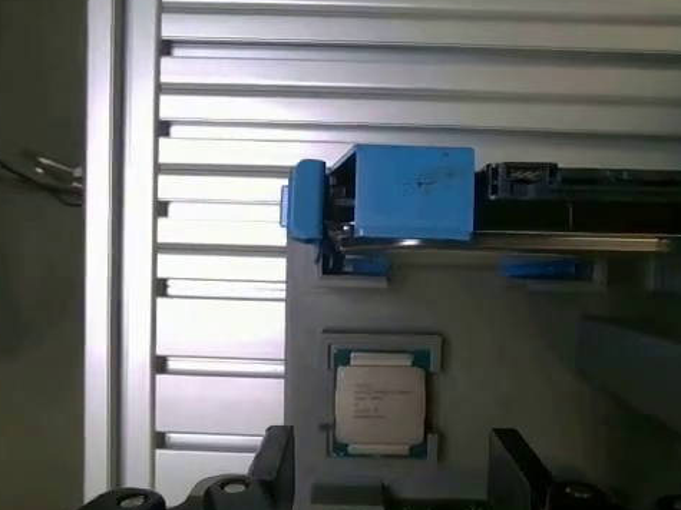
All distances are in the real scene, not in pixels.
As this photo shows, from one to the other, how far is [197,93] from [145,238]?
0.254 ft

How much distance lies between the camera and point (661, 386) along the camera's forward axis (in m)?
0.193

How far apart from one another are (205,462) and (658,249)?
236 millimetres

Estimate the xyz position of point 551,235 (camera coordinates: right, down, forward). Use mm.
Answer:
(48, -4, 129)

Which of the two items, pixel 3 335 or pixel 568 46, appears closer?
pixel 568 46

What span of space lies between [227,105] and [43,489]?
113.7 cm

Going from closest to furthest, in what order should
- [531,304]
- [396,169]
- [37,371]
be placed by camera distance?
[396,169]
[531,304]
[37,371]

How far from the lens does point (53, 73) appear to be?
3.533ft

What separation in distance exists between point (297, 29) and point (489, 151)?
11.3 centimetres

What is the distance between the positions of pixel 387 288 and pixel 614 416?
12.8cm

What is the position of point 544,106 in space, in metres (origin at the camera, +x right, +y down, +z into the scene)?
(0.101, -0.073, 0.282)

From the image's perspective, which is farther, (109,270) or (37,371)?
(37,371)

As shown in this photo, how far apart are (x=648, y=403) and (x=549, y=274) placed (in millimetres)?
72

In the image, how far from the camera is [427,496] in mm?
275

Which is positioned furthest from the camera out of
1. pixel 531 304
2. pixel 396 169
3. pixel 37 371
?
pixel 37 371

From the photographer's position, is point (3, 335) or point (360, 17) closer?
point (360, 17)

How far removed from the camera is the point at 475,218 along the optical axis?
0.420 ft

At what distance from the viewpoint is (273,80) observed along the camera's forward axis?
28.5 cm

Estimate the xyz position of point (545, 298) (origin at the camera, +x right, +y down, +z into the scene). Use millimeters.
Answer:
(100, 21, 274)

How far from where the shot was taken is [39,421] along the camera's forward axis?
3.663 ft

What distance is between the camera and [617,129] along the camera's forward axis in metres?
0.281

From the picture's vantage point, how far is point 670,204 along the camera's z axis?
0.126m

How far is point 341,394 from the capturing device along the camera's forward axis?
0.866 ft
